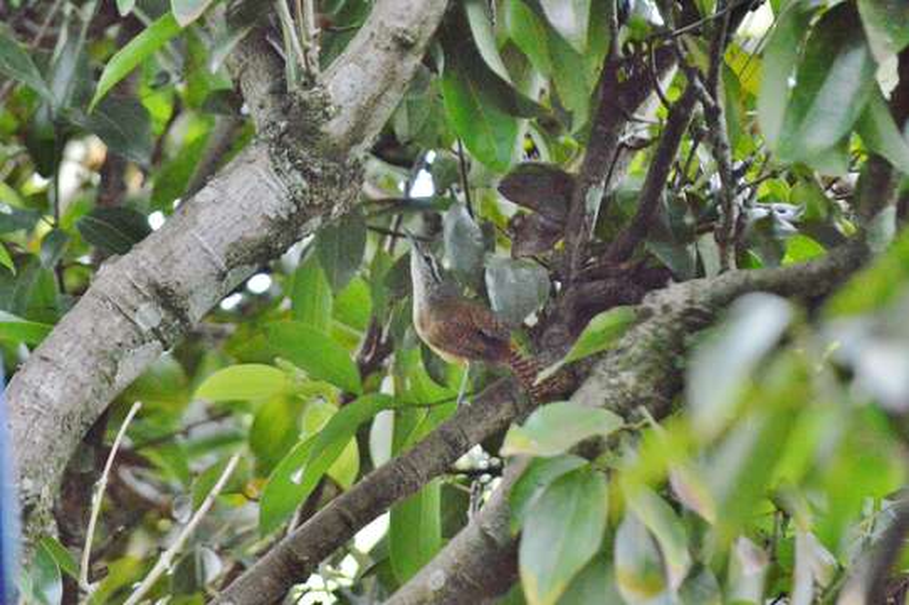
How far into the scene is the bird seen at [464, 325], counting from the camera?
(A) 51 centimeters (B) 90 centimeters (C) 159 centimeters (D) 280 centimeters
(C) 159 centimeters
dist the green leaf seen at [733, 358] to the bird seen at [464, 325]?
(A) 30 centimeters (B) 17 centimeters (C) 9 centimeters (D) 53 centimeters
(D) 53 centimeters
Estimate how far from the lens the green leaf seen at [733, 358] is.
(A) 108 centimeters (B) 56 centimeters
(A) 108 centimeters
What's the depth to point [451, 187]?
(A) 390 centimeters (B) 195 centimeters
(B) 195 centimeters
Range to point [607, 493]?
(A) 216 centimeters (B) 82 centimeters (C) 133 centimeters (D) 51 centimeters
(C) 133 centimeters
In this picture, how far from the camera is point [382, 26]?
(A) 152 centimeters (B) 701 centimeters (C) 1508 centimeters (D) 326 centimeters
(A) 152 centimeters
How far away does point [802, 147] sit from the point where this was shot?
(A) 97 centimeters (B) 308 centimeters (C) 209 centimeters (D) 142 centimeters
(D) 142 centimeters
